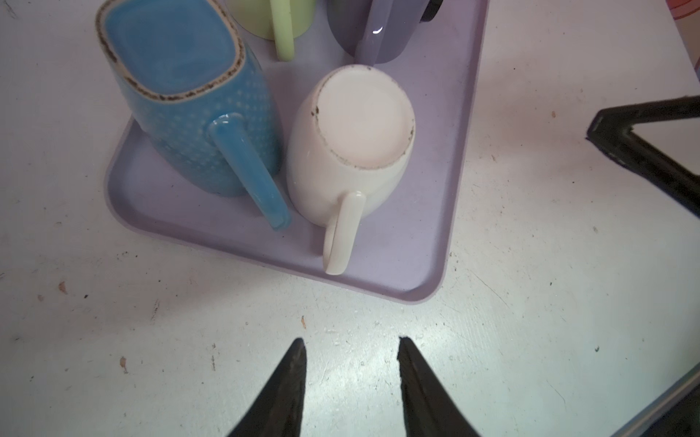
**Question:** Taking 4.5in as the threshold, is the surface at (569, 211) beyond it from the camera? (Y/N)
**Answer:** Y

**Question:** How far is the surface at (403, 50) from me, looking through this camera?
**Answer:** The surface at (403, 50) sits about 0.253m away.

